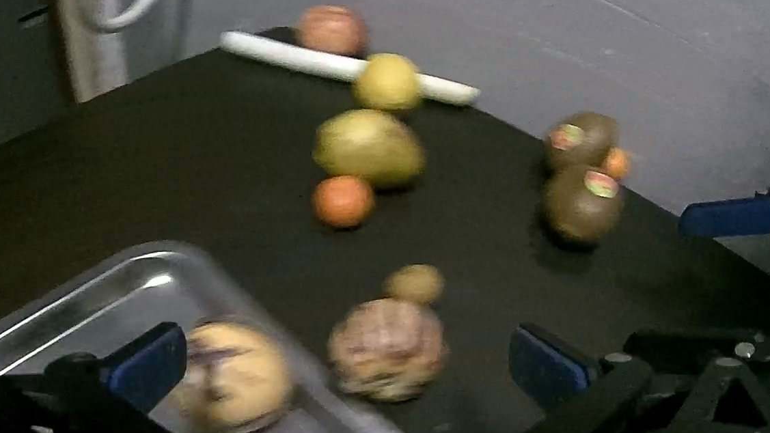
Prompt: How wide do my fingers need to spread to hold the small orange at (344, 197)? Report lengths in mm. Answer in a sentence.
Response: The span of the small orange at (344, 197) from edge to edge is 37 mm.

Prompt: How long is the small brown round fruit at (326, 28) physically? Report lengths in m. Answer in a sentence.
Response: End to end, the small brown round fruit at (326, 28) spans about 0.069 m.

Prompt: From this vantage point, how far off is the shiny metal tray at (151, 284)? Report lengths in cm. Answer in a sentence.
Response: The distance between the lens and the shiny metal tray at (151, 284) is 27.1 cm.

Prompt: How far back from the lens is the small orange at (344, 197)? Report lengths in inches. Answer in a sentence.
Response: The small orange at (344, 197) is at a depth of 12.2 in.

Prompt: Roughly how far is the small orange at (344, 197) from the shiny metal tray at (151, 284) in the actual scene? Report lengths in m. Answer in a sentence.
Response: The real-world distance between the small orange at (344, 197) and the shiny metal tray at (151, 284) is approximately 0.126 m.

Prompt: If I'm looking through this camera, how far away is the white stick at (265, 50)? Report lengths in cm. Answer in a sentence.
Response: The camera is separated from the white stick at (265, 50) by 47.0 cm.

